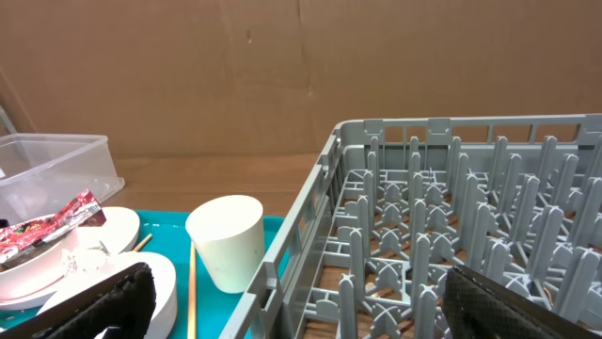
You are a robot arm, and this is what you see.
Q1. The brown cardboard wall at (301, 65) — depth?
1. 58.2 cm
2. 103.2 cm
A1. 1

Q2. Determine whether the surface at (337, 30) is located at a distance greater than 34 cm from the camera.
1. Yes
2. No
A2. 1

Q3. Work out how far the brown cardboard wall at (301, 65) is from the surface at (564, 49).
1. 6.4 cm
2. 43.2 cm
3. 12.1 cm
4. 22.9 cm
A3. 2

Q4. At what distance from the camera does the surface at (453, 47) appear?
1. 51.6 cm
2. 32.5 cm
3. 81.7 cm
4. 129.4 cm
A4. 1

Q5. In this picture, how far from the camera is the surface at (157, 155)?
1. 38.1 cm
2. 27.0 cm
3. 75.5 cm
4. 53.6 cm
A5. 3

